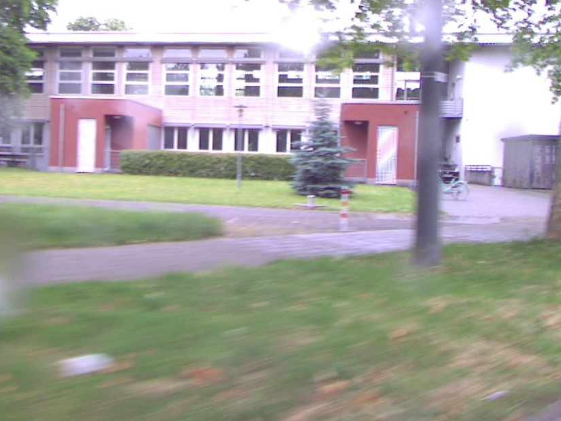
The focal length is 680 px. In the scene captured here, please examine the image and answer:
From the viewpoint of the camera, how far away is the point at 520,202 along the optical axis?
27.1 m

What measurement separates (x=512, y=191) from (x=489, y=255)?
73.2 feet

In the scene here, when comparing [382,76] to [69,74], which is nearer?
[382,76]

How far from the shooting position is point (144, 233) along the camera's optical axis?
36.3 feet

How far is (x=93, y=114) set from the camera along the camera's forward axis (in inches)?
1373

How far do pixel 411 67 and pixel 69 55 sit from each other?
24.6 meters

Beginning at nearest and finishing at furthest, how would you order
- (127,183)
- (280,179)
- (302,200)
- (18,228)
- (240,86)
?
1. (18,228)
2. (302,200)
3. (127,183)
4. (280,179)
5. (240,86)

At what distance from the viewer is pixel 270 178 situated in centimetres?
3267

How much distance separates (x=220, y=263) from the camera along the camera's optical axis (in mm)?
8538

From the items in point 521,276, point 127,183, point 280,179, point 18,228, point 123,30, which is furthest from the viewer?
point 123,30

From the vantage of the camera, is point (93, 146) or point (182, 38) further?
point (182, 38)

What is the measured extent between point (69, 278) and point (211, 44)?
119ft

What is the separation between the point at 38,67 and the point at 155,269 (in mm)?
38805

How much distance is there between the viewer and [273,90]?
41.9 m

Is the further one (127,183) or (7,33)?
(7,33)

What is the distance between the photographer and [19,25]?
36.0 m

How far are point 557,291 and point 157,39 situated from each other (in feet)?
121

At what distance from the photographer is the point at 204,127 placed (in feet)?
155

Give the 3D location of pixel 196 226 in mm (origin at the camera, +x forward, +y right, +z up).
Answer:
(11823, -1483, -270)

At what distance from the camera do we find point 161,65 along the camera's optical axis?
42266 mm

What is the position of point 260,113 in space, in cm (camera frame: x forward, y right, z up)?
(4206, -134, 582)

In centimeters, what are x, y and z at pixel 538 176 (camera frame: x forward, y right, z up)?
(3365, 1211, 162)

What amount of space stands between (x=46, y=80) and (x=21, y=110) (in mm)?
3870
